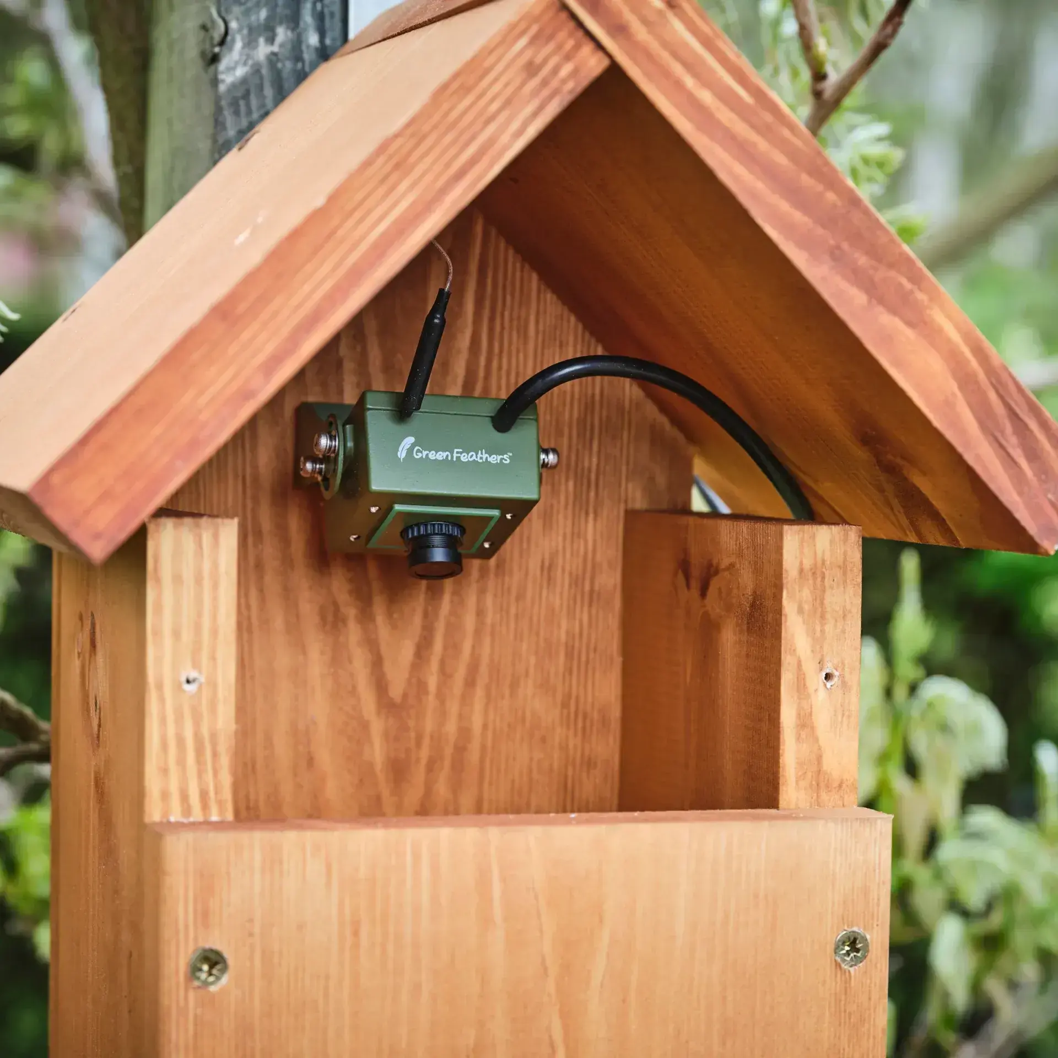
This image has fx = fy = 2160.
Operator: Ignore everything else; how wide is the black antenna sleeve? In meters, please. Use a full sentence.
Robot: The real-world width of the black antenna sleeve is close to 0.005 m.
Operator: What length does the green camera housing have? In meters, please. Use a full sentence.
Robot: In the real world, the longest dimension of the green camera housing is about 0.059 m.
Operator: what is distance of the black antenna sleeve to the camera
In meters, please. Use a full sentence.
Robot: The distance between the camera and the black antenna sleeve comes out to 0.503 m.
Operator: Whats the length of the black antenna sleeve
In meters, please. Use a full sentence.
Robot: The longest visible dimension of the black antenna sleeve is 0.031 m.
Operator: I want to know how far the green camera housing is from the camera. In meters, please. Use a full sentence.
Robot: The camera is separated from the green camera housing by 0.512 m.
